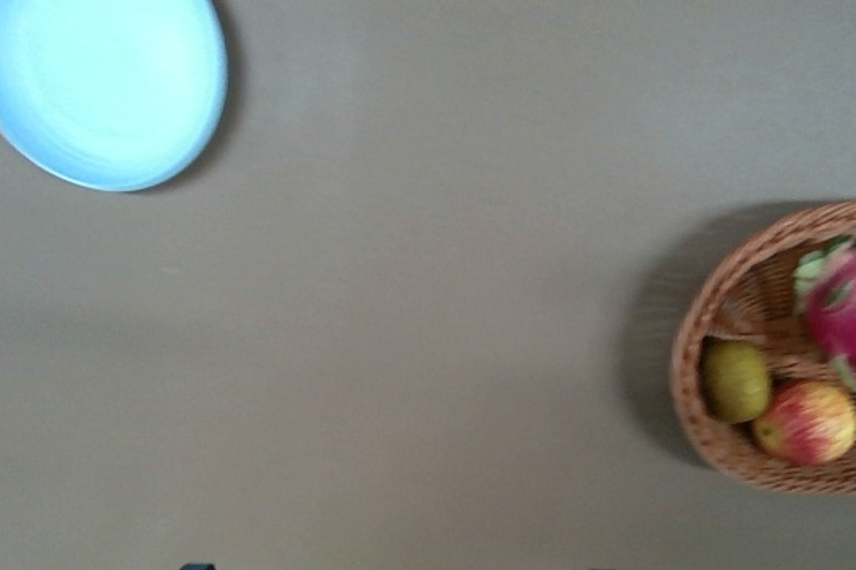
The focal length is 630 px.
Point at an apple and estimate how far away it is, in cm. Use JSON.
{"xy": [809, 425], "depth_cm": 49.4}
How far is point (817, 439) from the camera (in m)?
0.49
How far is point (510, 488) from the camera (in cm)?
61.1
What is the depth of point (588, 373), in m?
0.57
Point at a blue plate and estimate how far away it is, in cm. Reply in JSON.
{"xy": [97, 70], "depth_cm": 49.3}
